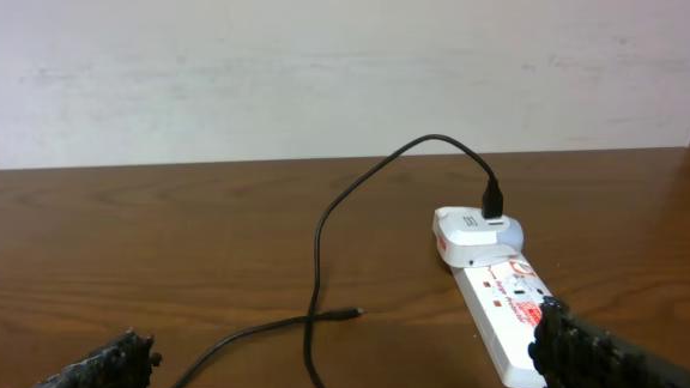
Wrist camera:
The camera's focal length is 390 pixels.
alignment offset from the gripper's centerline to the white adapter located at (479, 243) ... 0.127 m to the right / 0.085 m down
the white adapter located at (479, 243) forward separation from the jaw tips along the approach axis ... 0.213 m
